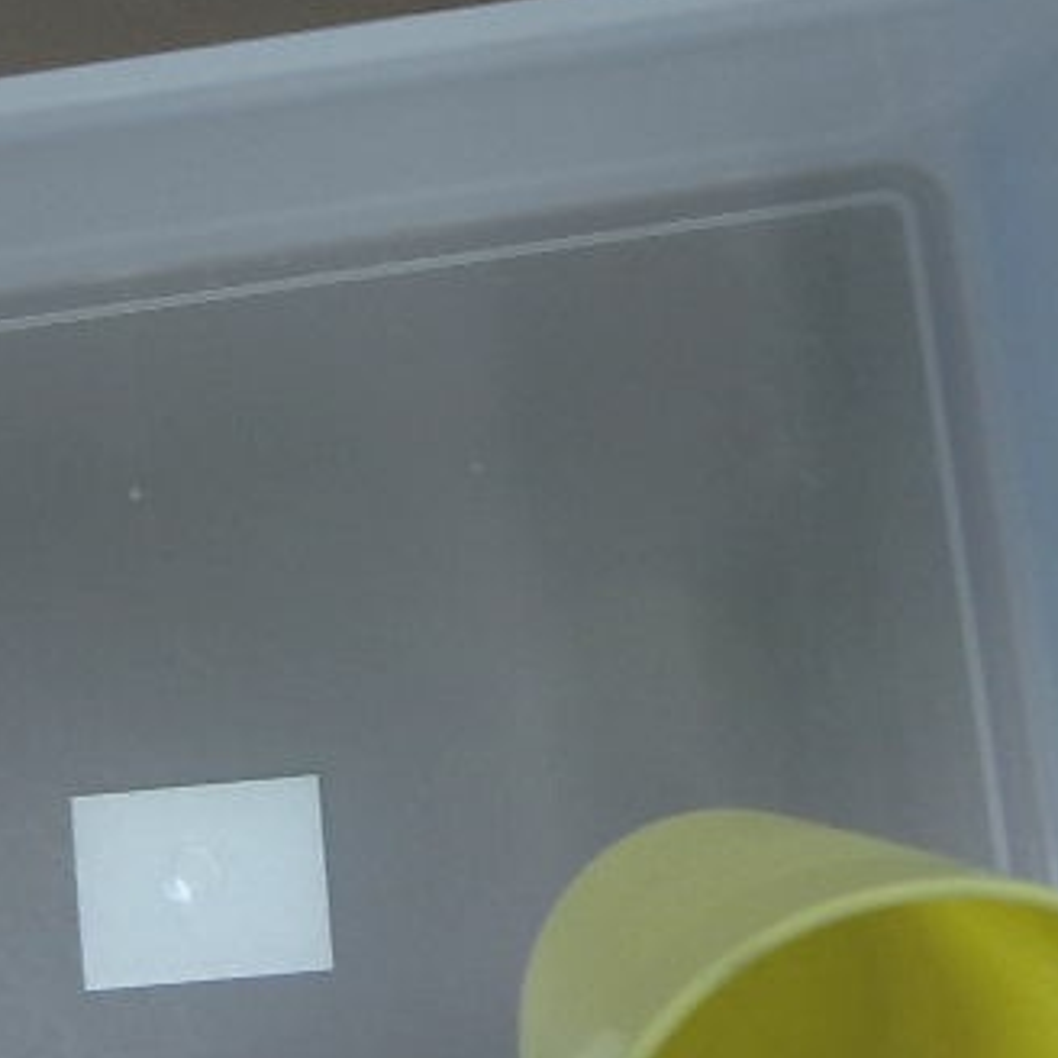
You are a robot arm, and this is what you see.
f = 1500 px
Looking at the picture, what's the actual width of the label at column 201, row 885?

44 mm

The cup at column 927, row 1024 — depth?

211 mm

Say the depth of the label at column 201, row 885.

266 mm

